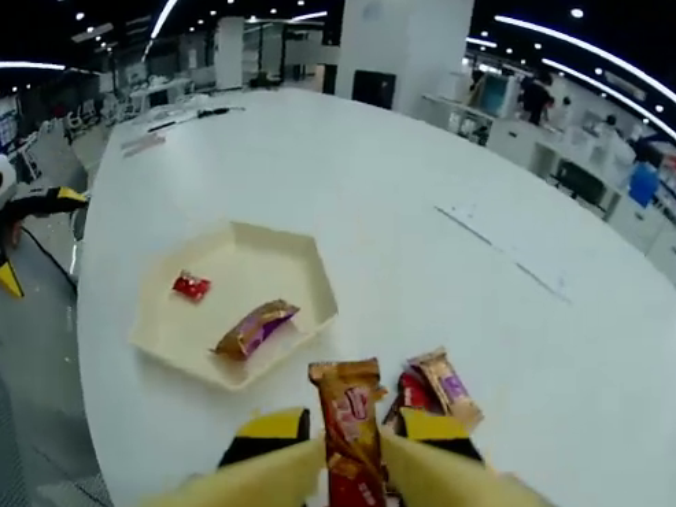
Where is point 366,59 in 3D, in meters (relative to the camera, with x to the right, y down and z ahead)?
(0.277, -2.131, 2.619)

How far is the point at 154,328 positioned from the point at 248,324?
10.6 cm

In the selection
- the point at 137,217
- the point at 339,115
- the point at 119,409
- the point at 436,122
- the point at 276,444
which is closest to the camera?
the point at 276,444

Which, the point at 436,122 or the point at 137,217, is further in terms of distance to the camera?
the point at 436,122

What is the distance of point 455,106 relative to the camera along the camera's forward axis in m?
2.125

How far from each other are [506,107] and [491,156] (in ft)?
4.760

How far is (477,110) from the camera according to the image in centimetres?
203.9

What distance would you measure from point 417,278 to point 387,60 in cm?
296.4

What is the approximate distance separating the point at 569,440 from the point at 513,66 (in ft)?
18.479

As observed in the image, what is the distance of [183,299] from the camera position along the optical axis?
0.278 metres

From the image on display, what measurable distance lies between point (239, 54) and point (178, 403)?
6658mm

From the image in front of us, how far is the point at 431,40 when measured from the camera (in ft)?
7.477

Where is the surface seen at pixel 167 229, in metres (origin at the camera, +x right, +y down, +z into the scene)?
(-0.259, -0.042, 0.386)

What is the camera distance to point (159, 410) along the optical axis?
187 millimetres

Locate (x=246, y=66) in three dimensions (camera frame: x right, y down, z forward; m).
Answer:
(-1.987, -4.048, 5.011)

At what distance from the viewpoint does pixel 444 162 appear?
697mm

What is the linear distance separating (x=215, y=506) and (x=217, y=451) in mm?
175

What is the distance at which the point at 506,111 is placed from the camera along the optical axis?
1.784 metres

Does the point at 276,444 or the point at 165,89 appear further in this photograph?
the point at 165,89

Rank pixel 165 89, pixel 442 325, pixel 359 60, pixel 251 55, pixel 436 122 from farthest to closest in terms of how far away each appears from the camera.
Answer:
1. pixel 251 55
2. pixel 165 89
3. pixel 436 122
4. pixel 359 60
5. pixel 442 325

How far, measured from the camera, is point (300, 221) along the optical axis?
1.367 feet

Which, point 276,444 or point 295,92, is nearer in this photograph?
point 276,444

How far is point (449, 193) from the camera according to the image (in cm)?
54.3
